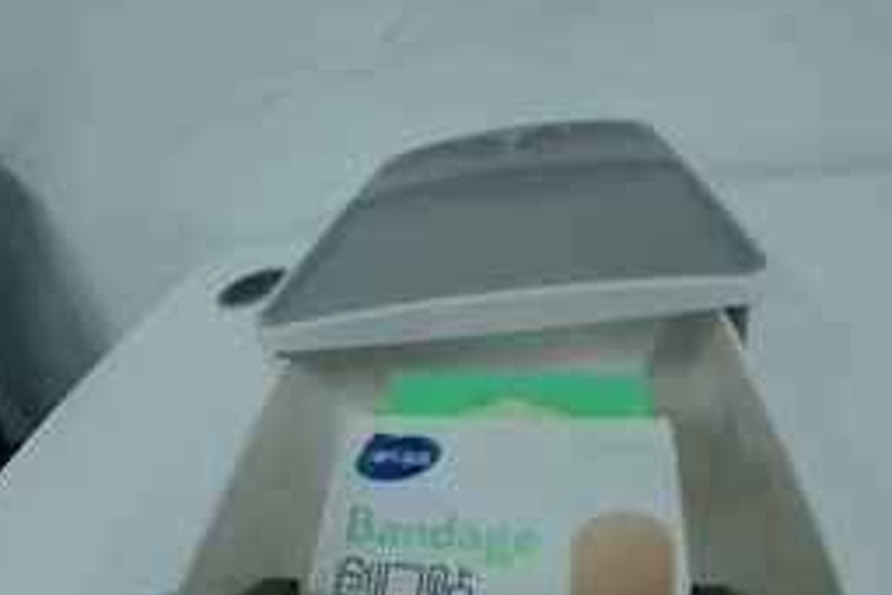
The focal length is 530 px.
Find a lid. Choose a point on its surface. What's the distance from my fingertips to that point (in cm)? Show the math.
Where the fingertips would meet: pixel (458, 566), depth ≈ 10.7 cm
Lid: pixel (550, 225), depth ≈ 23.0 cm
Ahead = object depth − fingertip depth = 23.0 − 10.7 = 12.3 cm
Right of the fingertips ≈ 3.3 cm
Down from the fingertips ≈ -9.4 cm
Total distance = √(ahead² + right² + down²) = √(12.3² + 3.3² + (-9.4)²) = 15.8 cm
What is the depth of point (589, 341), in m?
0.204
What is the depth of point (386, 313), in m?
0.187
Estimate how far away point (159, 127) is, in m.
0.489
